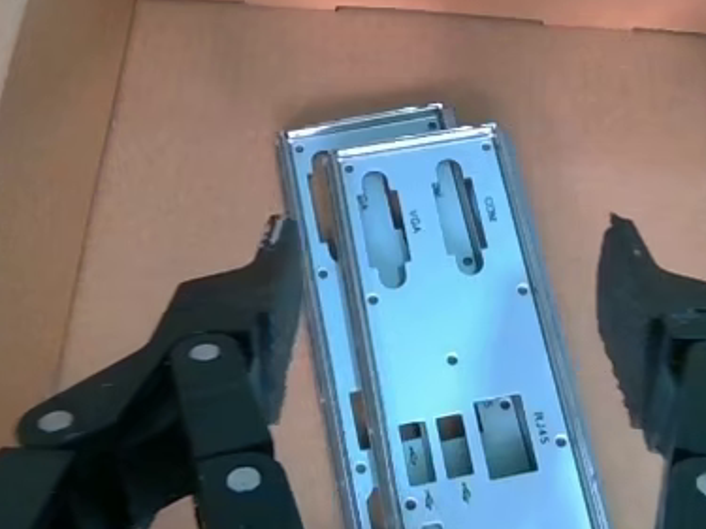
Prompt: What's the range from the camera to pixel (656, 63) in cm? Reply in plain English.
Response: It's about 27 cm away.

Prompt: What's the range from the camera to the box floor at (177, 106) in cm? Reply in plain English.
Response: It's about 27 cm away.

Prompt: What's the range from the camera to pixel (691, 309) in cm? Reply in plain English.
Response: It's about 13 cm away.

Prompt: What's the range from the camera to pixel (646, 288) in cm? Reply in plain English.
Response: It's about 14 cm away.

